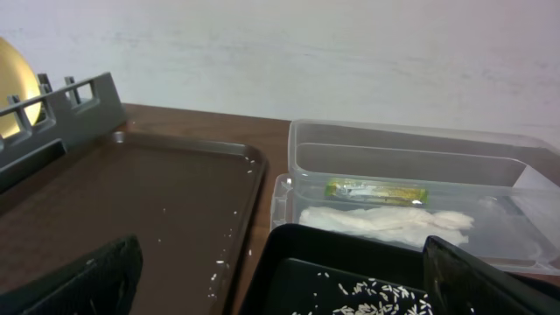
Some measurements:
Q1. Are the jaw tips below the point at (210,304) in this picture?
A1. No.

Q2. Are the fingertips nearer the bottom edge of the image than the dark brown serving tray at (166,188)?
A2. Yes.

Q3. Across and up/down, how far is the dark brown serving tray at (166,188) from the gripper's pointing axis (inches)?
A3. 6.0 in to the left / 5.1 in down.

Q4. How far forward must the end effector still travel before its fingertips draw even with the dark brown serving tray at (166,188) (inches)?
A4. 10.3 in.

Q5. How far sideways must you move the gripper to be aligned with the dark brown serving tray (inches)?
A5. 6.0 in to the left.

